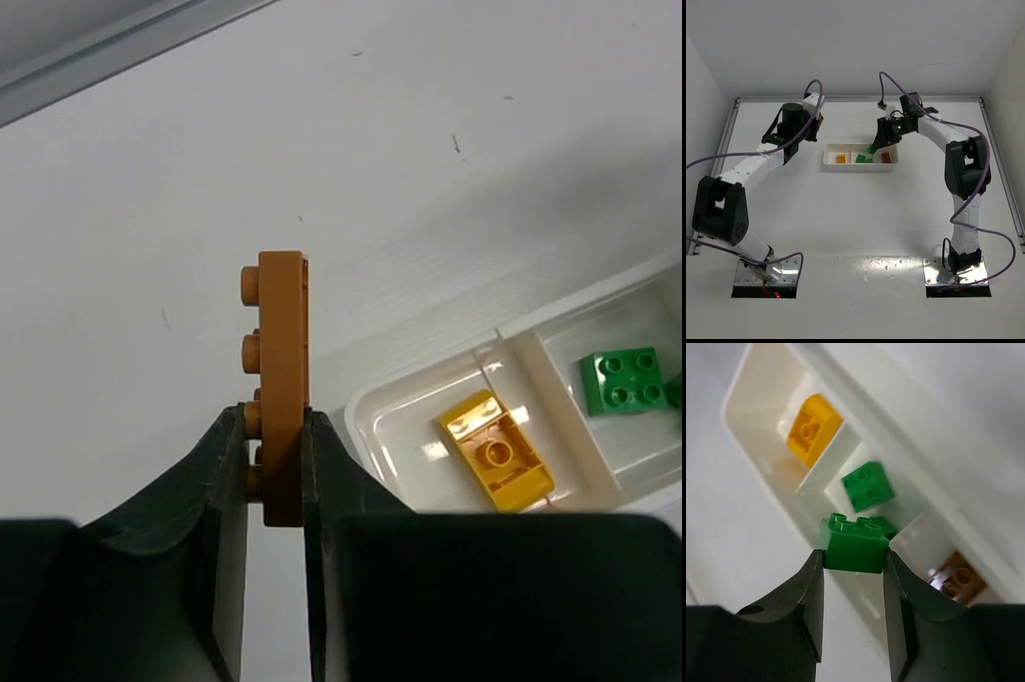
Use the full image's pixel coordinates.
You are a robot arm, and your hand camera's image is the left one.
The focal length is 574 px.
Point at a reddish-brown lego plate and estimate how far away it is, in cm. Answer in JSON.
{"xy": [282, 315], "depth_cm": 12.3}
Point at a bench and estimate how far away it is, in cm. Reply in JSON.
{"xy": [52, 292], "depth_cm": 35.2}
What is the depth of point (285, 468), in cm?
12.7
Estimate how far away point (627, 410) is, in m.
0.285
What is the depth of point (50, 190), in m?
0.366
